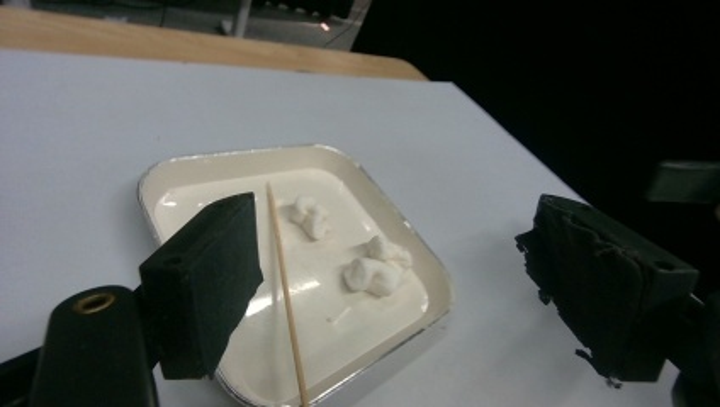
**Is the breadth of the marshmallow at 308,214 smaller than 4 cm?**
yes

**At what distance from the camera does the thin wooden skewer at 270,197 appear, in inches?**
The thin wooden skewer at 270,197 sits about 9.5 in away.

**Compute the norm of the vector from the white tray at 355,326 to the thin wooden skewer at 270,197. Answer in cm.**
Roughly 9.9 cm in a straight line.

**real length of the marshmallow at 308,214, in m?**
I'd say 0.026 m.

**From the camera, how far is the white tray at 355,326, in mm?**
Close to 203 mm.

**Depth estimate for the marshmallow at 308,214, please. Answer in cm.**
About 23.2 cm from the camera.

